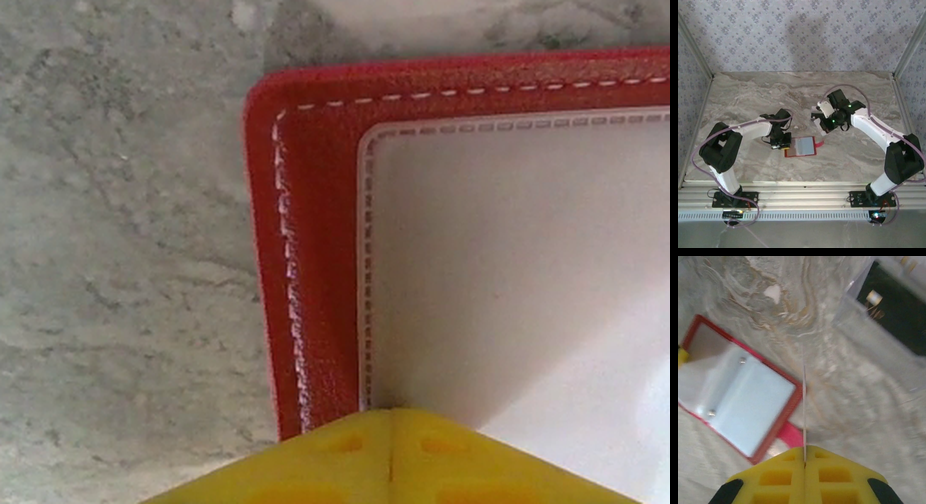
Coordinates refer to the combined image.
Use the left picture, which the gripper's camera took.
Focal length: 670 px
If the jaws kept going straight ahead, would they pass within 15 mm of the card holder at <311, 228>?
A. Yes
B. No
B
